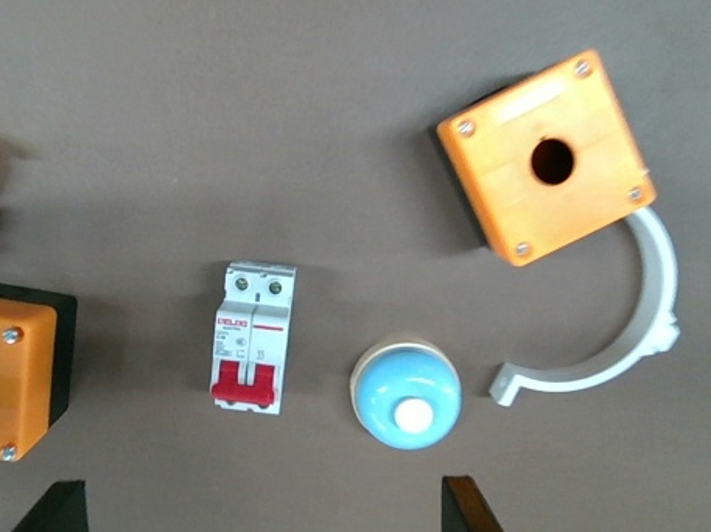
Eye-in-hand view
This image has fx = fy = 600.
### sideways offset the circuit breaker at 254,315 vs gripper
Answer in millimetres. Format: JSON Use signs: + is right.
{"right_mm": -12}

